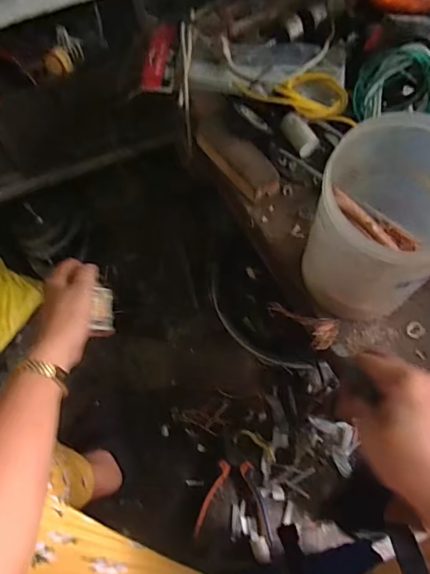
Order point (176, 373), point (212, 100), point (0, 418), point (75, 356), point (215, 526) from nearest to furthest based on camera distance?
point (0, 418) → point (75, 356) → point (212, 100) → point (215, 526) → point (176, 373)

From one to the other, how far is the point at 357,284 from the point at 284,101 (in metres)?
0.302

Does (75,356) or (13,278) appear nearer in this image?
(75,356)

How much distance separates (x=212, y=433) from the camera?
774mm

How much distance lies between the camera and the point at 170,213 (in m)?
0.899

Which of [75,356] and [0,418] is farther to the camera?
[75,356]

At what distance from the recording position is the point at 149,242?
912 mm

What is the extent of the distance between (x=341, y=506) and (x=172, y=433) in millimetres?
312

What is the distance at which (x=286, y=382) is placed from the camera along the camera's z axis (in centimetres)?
79.4

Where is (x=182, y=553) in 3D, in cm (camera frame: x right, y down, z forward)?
(-5.2, 43.1, 69.4)

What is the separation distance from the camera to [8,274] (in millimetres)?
848

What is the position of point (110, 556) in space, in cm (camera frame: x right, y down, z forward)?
(-9.9, 25.6, 40.6)

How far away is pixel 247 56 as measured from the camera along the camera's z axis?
625 millimetres

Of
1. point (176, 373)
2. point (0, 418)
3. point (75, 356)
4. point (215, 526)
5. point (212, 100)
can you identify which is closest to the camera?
point (0, 418)

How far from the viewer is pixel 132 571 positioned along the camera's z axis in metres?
0.409

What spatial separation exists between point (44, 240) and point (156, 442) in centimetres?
43.4

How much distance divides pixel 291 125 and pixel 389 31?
0.179 m

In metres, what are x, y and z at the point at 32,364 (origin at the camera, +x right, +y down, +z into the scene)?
(-0.171, 0.073, 0.413)

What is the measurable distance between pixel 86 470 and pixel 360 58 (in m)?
0.663

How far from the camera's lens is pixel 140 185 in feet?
3.022

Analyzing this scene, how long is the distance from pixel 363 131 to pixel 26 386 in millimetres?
371

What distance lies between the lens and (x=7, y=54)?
2.496ft
